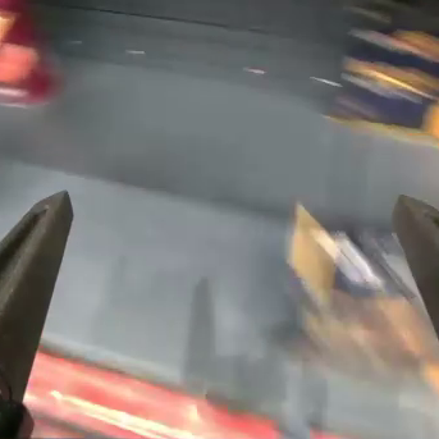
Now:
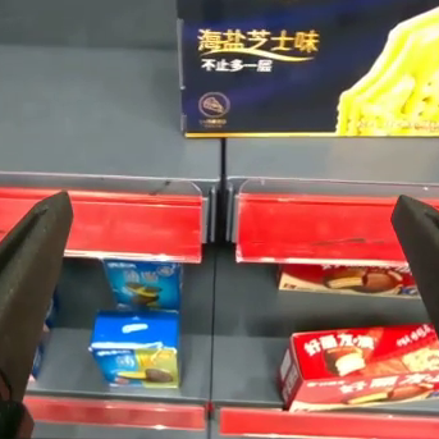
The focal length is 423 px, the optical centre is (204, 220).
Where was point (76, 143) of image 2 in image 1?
[190, 345]
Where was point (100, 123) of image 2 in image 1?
[213, 323]
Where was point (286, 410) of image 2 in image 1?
out of view
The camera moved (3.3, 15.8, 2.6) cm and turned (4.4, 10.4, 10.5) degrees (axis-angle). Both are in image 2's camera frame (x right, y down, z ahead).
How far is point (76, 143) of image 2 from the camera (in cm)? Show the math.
Same point in image 1: (190, 345)
Lens distortion: small
Corrected for the turn = (190, 345) rotated by (-4.4, -10.4, -10.5) degrees = (138, 391)
Parallax in y = 391 - 143 = 248 px
Pixels from centre = 391 - 220 = 171 px
Depth = (focal length * move down - pixels from centre * move ahead) / parallax = (423 * 15.8 - 171 * 2.6) / 248 = (6683.4 - 444.6) / 248 = 6238.8 / 248 = 25.2 cm
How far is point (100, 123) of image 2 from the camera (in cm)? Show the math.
Same point in image 1: (213, 323)
Lens distortion: small
Corrected for the turn = (213, 323) rotated by (-4.4, -10.4, -10.5) degrees = (158, 363)
Parallax in y = 363 - 123 = 240 px
Pixels from centre = 363 - 220 = 143 px
Depth = (focal length * move down - pixels from centre * move ahead) / parallax = (423 * 15.8 - 143 * 2.6) / 240 = (6683.4 - 371.8) / 240 = 6311.6 / 240 = 26.3 cm
